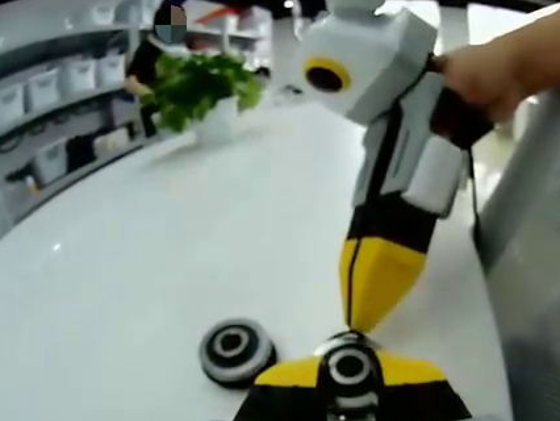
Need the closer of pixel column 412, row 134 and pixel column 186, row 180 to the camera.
Pixel column 412, row 134

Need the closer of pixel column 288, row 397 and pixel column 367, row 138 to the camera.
Pixel column 288, row 397

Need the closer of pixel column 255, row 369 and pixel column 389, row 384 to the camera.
Pixel column 389, row 384

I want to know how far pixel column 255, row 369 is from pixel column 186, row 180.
17.5 inches

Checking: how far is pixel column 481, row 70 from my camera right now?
4.9 inches

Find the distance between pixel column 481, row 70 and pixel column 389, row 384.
7.0 inches

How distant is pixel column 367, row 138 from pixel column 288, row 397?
6.4 inches

